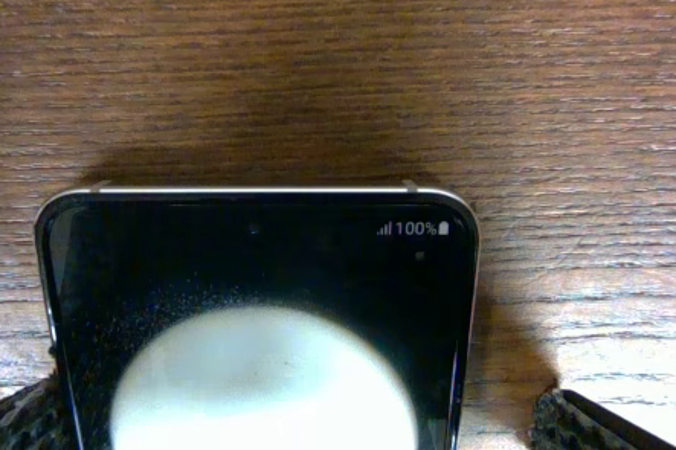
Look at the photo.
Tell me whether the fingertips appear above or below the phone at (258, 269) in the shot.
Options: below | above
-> below
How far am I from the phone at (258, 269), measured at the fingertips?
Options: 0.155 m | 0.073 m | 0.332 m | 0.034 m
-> 0.034 m
